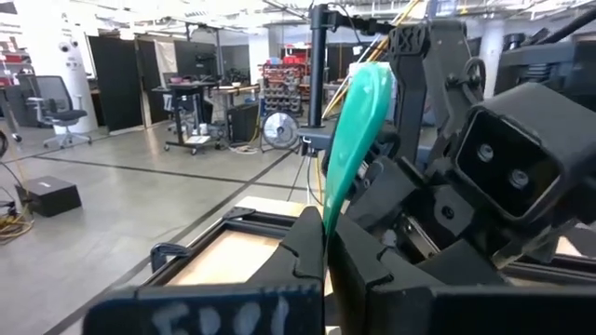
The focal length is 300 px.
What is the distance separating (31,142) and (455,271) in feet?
19.21

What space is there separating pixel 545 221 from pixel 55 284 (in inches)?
89.14

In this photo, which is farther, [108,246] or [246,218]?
[108,246]

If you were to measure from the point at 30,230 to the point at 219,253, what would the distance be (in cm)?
251.6

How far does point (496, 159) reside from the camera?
0.461 ft

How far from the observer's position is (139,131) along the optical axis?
5216mm

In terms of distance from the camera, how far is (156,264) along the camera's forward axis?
0.56 m

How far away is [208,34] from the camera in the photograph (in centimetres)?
485.9

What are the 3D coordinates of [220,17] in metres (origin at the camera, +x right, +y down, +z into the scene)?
(-1.274, -2.427, 4.750)

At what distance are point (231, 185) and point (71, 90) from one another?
3.22 m

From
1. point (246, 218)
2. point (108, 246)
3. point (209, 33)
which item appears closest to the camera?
point (246, 218)

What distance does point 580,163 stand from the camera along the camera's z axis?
11.6cm

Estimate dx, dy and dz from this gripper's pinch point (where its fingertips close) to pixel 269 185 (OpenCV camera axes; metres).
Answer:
(-0.318, 0.134, 2.895)

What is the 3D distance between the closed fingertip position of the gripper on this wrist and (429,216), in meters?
0.09

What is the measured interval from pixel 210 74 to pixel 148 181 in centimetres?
186.8

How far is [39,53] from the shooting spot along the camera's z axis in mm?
4146

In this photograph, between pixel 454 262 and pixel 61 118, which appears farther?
pixel 61 118

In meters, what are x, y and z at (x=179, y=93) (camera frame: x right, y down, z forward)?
(-1.603, -1.015, 3.970)

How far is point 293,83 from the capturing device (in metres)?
4.25

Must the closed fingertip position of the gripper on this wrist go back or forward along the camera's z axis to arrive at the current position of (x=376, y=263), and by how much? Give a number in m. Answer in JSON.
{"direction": "back", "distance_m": 0.042}

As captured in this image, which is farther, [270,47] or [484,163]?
[270,47]

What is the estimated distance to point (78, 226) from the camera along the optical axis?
230.7 cm

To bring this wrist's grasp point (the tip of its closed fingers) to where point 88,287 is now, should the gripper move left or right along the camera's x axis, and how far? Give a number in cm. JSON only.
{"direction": "left", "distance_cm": 119.6}

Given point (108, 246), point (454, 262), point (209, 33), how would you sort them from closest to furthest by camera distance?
point (454, 262) → point (108, 246) → point (209, 33)

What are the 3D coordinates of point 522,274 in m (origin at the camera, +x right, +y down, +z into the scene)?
(0.385, 0.180, 0.517)

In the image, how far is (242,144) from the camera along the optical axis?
4.31 meters

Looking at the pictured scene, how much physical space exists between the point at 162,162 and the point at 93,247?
185.6cm
